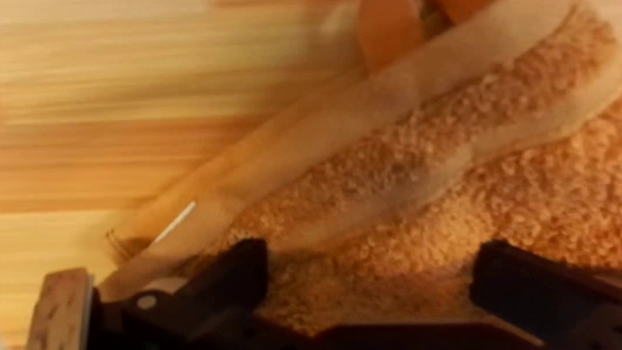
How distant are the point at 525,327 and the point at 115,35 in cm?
14.2

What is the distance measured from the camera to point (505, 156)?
126 millimetres

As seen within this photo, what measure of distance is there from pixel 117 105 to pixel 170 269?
5.4 centimetres

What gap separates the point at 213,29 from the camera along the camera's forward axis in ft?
0.39

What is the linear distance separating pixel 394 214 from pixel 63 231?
11.3cm

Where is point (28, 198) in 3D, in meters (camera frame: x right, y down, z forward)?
(-0.095, 0.008, 0.139)

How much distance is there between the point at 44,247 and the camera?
0.483 feet

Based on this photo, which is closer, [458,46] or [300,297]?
[458,46]

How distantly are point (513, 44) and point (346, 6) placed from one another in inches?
1.78

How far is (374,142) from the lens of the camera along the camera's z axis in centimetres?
12.4

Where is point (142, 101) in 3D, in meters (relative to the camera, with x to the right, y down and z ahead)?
(-0.051, -0.022, 0.125)

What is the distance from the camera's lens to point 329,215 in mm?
131

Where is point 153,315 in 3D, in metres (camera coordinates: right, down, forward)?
(-0.036, 0.032, 0.095)

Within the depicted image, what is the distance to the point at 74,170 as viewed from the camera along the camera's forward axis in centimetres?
13.4

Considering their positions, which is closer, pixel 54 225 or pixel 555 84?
pixel 555 84

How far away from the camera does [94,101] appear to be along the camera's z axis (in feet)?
0.41

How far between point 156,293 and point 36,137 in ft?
0.23

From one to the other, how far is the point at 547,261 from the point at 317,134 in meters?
0.07

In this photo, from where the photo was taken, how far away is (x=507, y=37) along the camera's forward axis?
0.11 meters

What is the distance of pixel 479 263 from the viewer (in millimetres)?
132
